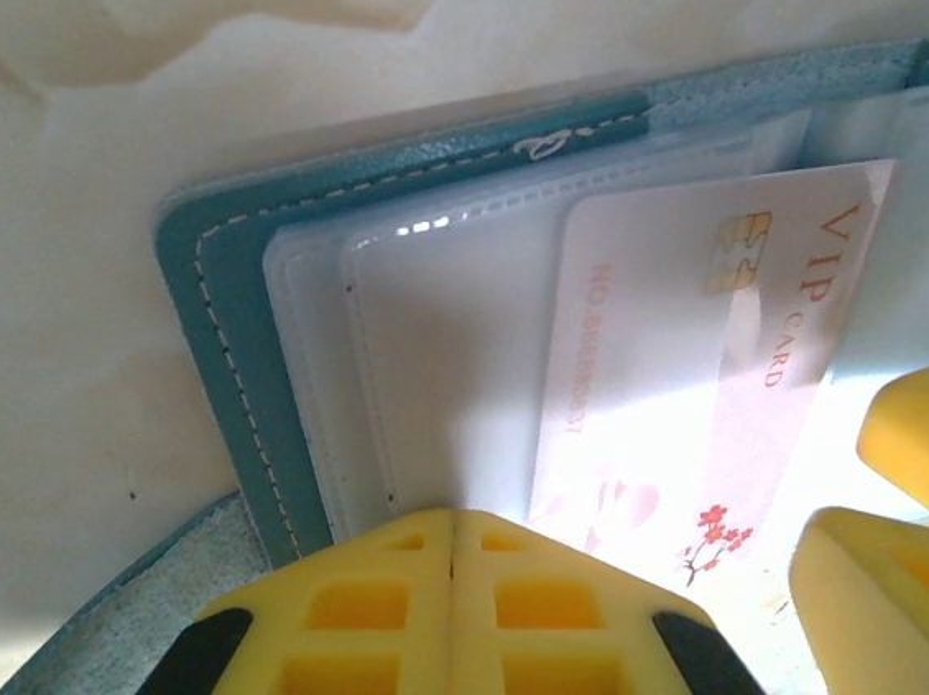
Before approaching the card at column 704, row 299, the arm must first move three centimetres to the right and three centimetres up.
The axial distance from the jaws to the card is one centimetre.
